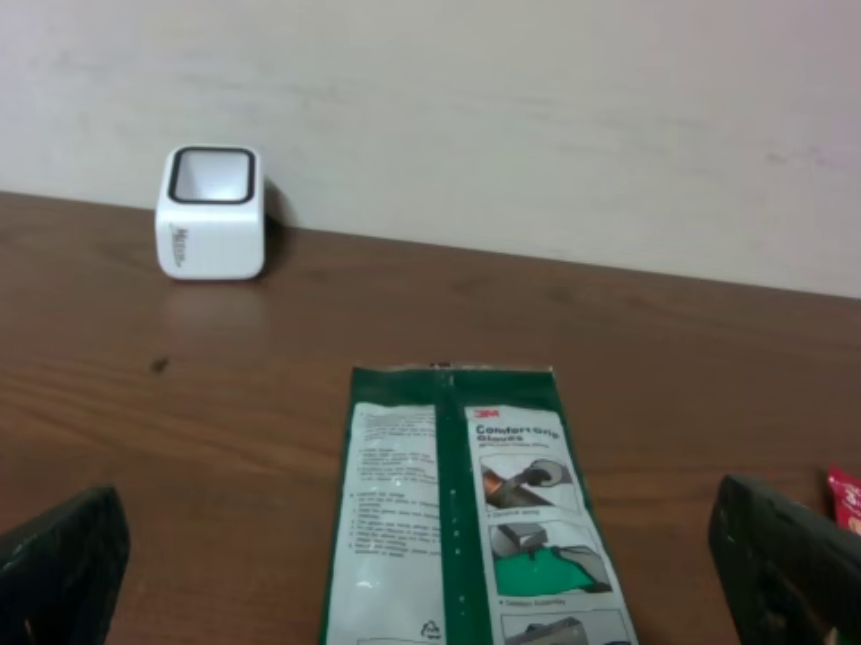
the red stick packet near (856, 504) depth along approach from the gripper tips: 0.19 m
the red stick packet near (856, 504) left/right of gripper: right
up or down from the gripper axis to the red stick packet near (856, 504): down
